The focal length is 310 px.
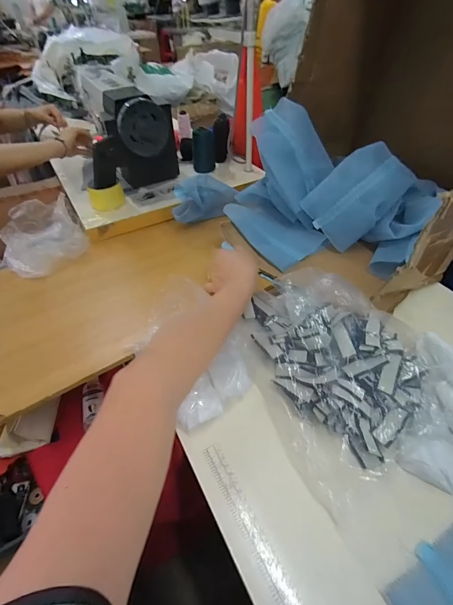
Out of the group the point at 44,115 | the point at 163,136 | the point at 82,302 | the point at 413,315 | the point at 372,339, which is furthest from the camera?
the point at 44,115

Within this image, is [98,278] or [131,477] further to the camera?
[98,278]

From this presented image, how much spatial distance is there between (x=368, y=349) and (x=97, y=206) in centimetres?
70.0

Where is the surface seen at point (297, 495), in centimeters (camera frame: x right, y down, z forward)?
(8.2, 22.2, 36.0)

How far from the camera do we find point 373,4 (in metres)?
0.74

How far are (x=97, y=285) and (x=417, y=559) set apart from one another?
62.6 centimetres

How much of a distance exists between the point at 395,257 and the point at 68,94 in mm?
1596

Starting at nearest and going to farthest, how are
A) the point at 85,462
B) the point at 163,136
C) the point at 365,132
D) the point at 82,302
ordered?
1. the point at 85,462
2. the point at 82,302
3. the point at 163,136
4. the point at 365,132

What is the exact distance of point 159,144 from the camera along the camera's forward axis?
782 millimetres

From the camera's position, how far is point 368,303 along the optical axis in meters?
0.48

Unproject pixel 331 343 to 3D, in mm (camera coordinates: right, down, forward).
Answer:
(146, 57, 433)

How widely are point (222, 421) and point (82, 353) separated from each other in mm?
250

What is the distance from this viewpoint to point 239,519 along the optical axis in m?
0.33

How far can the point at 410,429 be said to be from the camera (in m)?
0.37

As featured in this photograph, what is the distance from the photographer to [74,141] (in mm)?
887

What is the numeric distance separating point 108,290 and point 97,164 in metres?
0.32

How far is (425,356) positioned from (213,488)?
32.5 cm

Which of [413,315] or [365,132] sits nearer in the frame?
[413,315]

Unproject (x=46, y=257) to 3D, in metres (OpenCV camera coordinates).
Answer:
(-0.376, -0.095, 0.651)

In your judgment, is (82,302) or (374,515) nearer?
(374,515)

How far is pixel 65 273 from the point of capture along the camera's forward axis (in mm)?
646

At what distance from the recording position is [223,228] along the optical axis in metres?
0.66

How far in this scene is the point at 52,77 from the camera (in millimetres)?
1378
